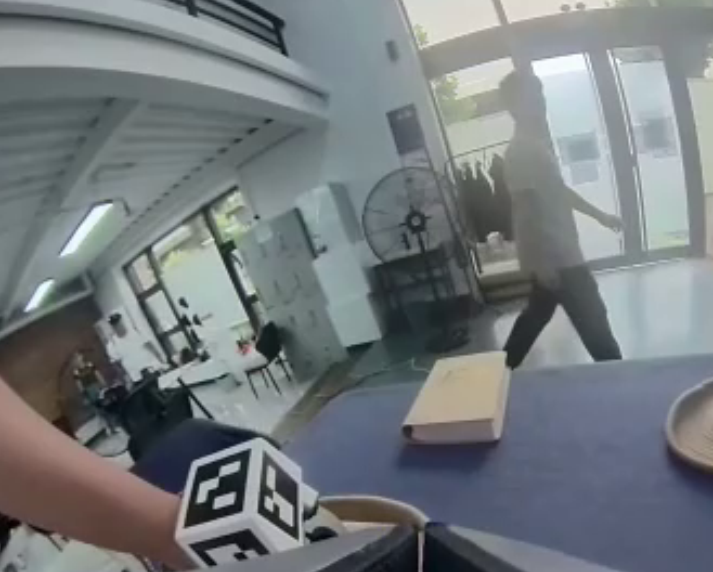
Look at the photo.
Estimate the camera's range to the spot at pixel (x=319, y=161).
11.8 feet
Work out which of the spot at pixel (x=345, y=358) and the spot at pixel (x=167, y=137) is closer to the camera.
The spot at pixel (x=167, y=137)
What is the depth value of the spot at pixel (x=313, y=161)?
11.9 feet
